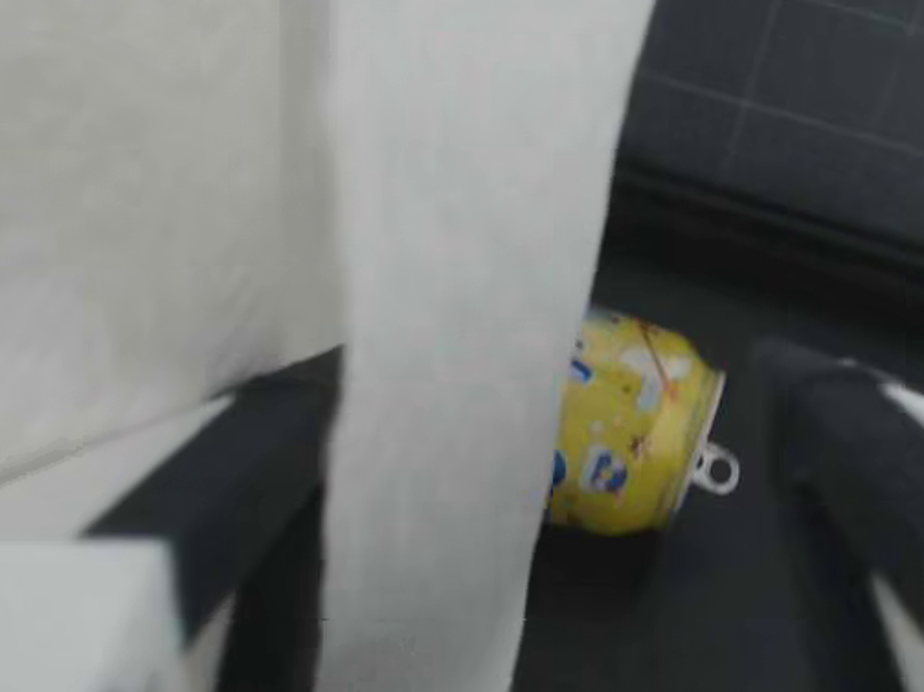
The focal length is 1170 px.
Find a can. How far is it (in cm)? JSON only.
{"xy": [640, 404], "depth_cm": 33.3}
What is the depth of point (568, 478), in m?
0.34
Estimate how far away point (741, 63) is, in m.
0.50
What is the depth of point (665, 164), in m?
0.52
